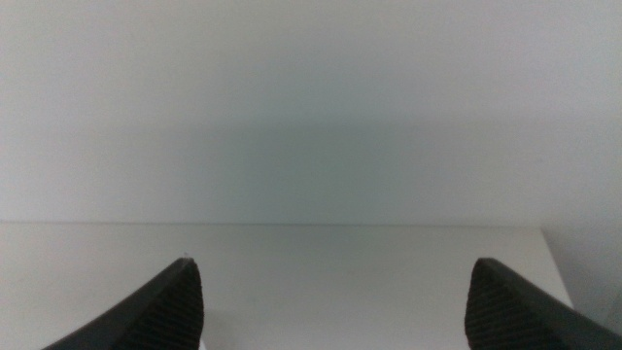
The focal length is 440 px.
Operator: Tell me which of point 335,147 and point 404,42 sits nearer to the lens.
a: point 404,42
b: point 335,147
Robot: a: point 404,42
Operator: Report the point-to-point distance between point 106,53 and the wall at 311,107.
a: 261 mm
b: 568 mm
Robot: a: 261 mm
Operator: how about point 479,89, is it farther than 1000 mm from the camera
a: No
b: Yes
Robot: a: No
